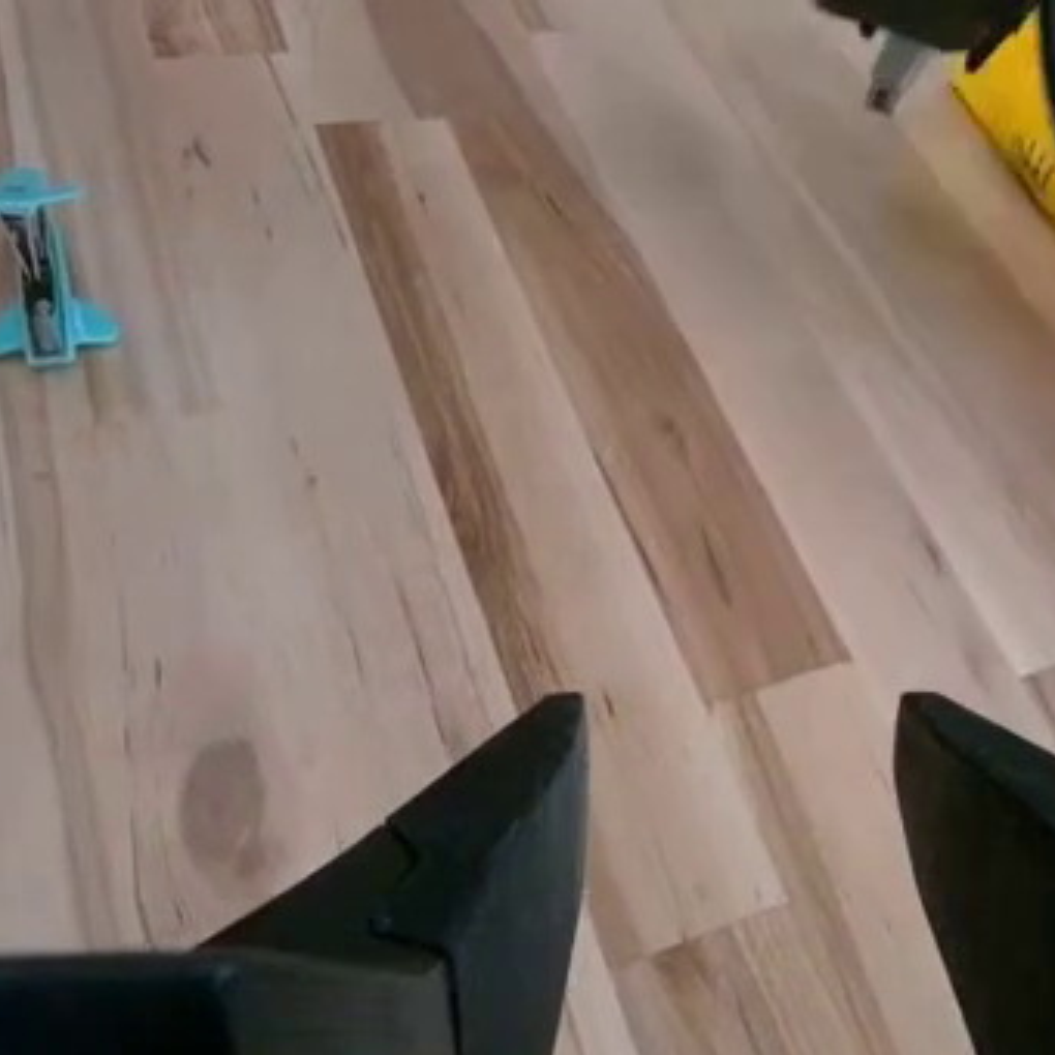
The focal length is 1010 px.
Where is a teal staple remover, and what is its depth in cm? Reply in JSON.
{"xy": [54, 324], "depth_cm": 26.0}
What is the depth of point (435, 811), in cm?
7.6
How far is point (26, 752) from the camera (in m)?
0.208
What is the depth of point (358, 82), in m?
0.348
